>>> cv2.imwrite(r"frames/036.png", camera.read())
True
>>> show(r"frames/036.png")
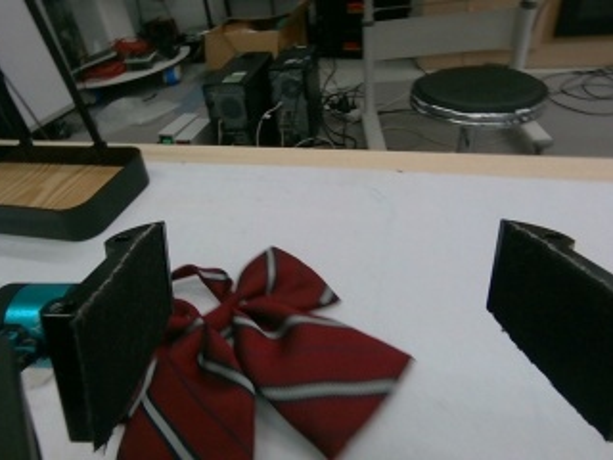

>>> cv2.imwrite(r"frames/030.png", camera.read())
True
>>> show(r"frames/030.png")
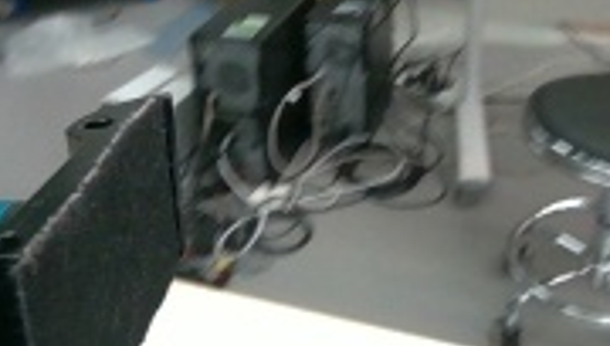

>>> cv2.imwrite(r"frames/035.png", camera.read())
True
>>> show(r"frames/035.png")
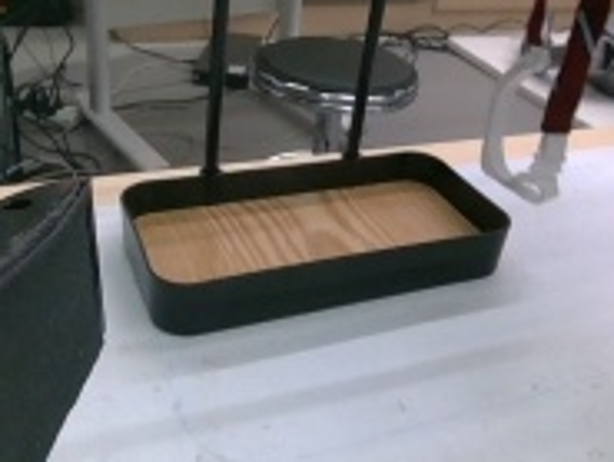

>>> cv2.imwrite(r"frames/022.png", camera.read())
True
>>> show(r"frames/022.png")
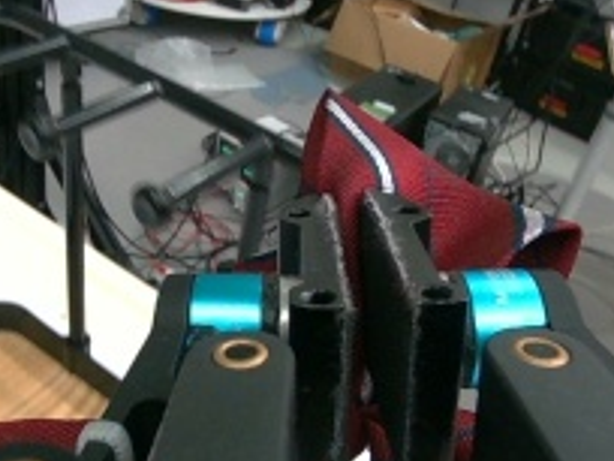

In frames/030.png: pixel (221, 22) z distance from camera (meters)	1.70
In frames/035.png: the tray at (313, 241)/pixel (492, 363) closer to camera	pixel (492, 363)
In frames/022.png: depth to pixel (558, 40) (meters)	2.57
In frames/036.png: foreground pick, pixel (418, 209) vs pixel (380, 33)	pixel (418, 209)
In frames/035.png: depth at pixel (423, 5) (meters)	3.02
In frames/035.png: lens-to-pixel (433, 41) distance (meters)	2.99
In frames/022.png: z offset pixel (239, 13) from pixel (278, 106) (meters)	0.39
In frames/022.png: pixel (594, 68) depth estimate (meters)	2.52
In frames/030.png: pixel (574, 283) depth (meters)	1.36
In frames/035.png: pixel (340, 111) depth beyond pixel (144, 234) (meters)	0.87
